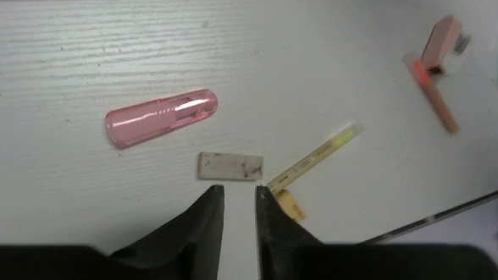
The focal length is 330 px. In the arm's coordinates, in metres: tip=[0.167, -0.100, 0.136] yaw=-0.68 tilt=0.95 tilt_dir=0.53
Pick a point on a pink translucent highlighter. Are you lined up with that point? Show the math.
Pink translucent highlighter: pixel (134, 124)
Going straight down, the gripper lands at: (175, 173)
Gap right in the image ≈ -0.032 m
Gap up in the image ≈ 0.037 m
Image right, in the arm's axes = (cos(yaw), sin(yaw)) = (cos(-0.68), sin(-0.68)) = (0.778, -0.629)
Image up, in the arm's axes = (-sin(yaw), cos(yaw)) = (0.629, 0.778)
Move = gap right * image right + gap up * image up = -0.032 * (0.778, -0.629) + 0.037 * (0.629, 0.778) = (-0.002, 0.049) m
Target = tip + move = (0.167, -0.100) + (-0.002, 0.049) = (0.165, -0.051) m
Distance to move = sqrt((-0.002)^2 + 0.049^2) = 0.049 m
Lined up (within 0.02 m)? 0.049 >= 0.02, so no
